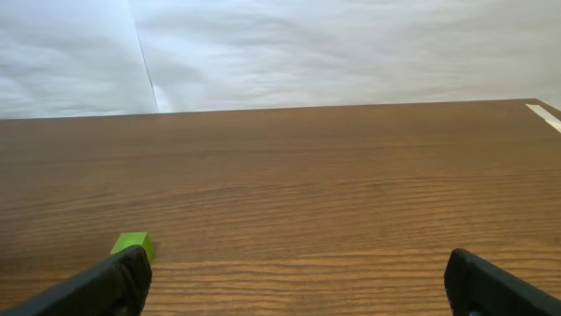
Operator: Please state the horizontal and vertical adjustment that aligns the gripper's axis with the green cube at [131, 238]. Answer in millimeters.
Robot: Shift 169 mm to the left and 131 mm down.
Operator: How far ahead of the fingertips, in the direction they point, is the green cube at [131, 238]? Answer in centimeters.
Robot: I'd say 16.0 cm.
